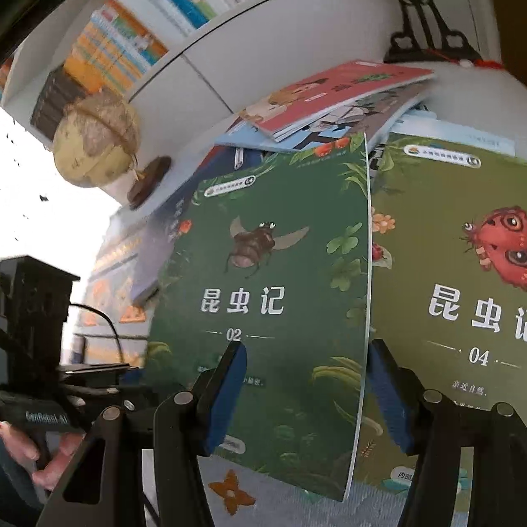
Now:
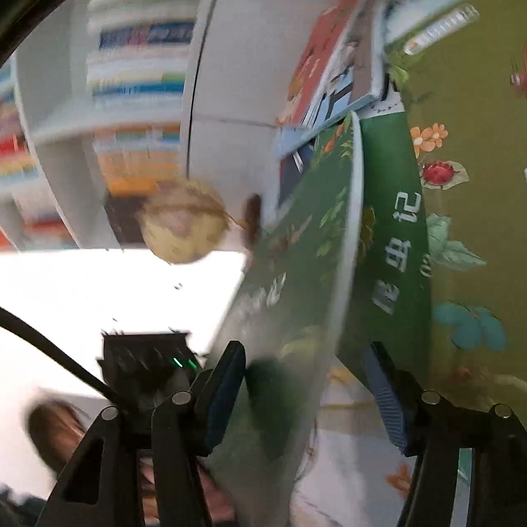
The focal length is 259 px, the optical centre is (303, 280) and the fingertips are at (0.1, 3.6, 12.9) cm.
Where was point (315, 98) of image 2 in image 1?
[298, 123]
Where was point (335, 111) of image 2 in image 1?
[308, 148]
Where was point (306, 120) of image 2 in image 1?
[278, 134]
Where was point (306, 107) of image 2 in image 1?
[286, 124]
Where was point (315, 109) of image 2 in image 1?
[290, 131]
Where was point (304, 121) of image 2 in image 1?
[275, 134]
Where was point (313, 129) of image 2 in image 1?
[276, 145]
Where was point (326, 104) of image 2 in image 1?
[303, 136]
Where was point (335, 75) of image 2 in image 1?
[329, 120]
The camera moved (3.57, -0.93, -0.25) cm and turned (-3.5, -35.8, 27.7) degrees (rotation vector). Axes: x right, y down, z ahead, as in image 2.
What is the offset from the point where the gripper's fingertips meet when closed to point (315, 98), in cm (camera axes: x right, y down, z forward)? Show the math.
Same point in image 1: (298, 123)
Lens distortion: too large to triangulate
Depth by eye ≈ 20.1 cm
Right of the camera ≈ 1.2 cm
Down from the camera ≈ -17.3 cm
Offset = (right, down, depth) − fingertips = (1.2, -17.3, 20.1) − (0.1, 3.6, 12.9) = (1.1, -20.9, 7.2) cm
Between the fingers? no
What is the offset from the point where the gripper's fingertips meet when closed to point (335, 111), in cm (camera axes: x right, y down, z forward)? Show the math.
Same point in image 1: (308, 148)
Lens distortion: too large to triangulate
Depth by eye ≈ 16.9 cm
Right of the camera ≈ 2.5 cm
Down from the camera ≈ -13.2 cm
Offset = (right, down, depth) − fingertips = (2.5, -13.2, 16.9) − (0.1, 3.6, 12.9) = (2.4, -16.8, 4.0) cm
Between the fingers? no
